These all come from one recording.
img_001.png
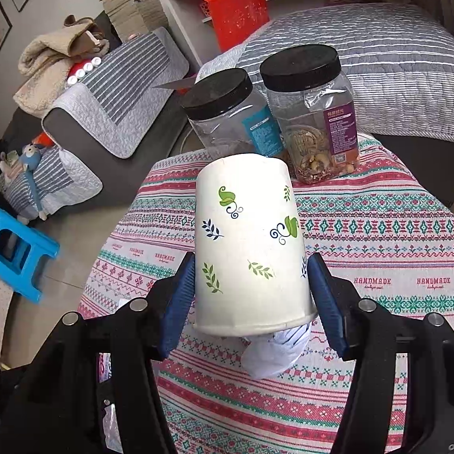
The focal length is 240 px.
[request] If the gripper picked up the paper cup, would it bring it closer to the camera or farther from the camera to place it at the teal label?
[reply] farther
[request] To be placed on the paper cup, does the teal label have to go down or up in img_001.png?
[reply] down
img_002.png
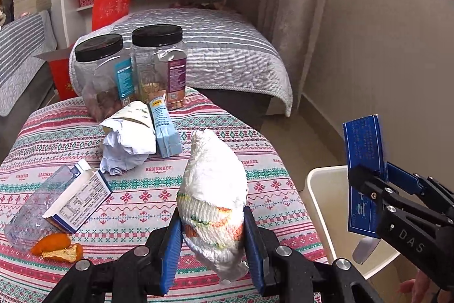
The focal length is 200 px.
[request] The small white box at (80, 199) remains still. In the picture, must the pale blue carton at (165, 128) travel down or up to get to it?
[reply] down
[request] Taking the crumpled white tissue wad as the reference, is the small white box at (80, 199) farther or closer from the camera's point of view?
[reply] farther
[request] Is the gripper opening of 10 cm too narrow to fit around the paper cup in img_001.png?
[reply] no
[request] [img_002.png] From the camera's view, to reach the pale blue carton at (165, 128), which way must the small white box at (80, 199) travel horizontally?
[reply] right
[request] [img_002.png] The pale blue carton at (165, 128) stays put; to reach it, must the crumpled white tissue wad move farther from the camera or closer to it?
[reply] farther
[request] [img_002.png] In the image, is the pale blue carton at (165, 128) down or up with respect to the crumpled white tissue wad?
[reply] up
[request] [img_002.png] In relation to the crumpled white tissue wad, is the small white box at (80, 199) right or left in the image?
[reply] left
